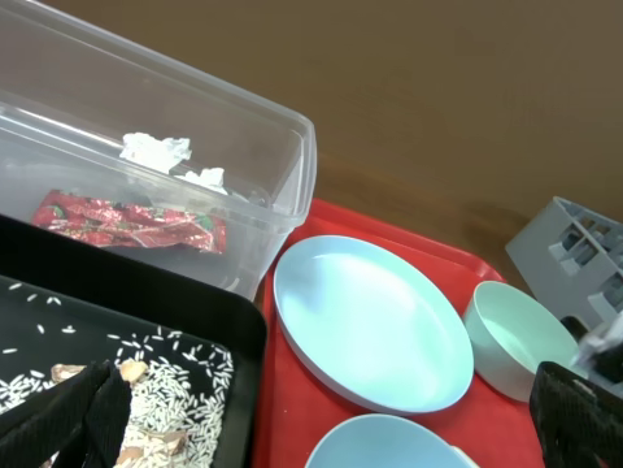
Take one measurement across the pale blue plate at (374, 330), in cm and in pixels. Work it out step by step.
Real size ≈ 18.1 cm
Opposite edges: (292, 247), (449, 405)
Size in the image = √((449 - 292)² + (405 - 247)²) = 223 px
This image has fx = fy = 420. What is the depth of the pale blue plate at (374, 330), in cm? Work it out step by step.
Distance from the camera = focal length × real size / size in the image = 420 × 18.1 / 223 = 34.1 cm
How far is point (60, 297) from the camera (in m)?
0.265
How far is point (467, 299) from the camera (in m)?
0.470
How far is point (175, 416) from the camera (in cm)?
23.7
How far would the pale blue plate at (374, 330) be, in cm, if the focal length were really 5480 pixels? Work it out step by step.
Distance from the camera = focal length × real size / size in the image = 5480 × 18.1 / 223 = 444.8 cm
